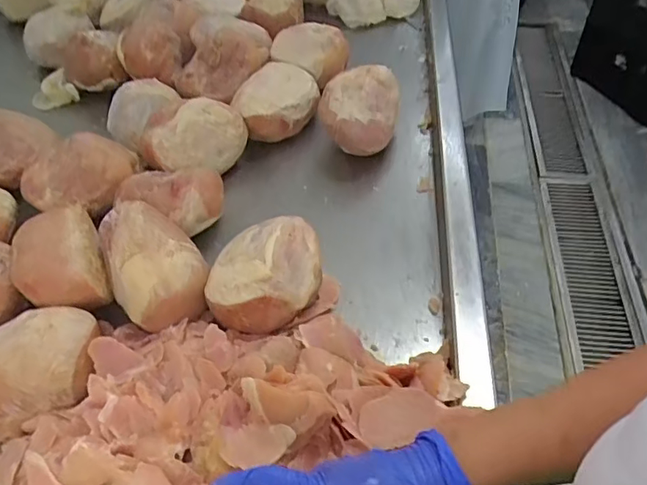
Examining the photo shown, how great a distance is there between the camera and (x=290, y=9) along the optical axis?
113.8cm

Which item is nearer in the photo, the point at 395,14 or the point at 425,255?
the point at 425,255

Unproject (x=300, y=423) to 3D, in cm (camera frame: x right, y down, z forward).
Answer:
(-2.1, 16.4, 48.2)

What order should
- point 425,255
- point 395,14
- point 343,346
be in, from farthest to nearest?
point 395,14, point 425,255, point 343,346

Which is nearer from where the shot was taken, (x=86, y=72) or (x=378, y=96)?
(x=378, y=96)

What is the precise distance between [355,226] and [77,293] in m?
0.361

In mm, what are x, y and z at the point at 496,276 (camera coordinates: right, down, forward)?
(535, 105, 1639)

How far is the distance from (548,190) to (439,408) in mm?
1643

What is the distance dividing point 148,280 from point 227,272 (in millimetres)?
85

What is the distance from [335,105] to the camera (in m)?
0.786

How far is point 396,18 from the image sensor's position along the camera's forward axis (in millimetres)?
1192

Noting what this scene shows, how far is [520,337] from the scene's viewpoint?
59.34 inches

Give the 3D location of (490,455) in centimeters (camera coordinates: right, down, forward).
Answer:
(11.4, 14.6, 36.5)

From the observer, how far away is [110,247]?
0.617 meters

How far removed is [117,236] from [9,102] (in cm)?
66.9

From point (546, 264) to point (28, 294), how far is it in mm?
1530

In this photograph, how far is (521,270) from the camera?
167.7cm

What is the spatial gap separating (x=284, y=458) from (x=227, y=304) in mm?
169

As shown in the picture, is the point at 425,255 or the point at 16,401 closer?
the point at 16,401

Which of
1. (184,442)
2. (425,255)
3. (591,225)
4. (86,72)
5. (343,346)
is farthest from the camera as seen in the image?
(591,225)

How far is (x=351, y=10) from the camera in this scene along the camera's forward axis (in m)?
1.208

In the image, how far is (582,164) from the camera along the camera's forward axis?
6.622ft

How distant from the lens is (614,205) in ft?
6.043
